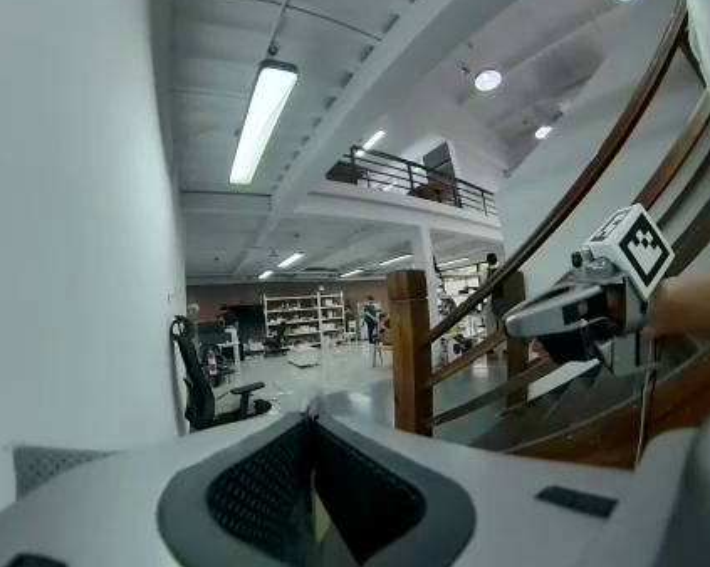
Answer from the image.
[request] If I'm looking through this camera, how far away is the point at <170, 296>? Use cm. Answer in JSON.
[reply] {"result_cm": 153}
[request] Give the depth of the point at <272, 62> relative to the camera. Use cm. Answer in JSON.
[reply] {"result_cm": 91}
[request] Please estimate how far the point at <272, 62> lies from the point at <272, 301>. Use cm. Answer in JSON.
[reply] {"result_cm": 569}
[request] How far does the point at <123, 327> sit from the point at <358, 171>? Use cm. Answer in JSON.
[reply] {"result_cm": 428}
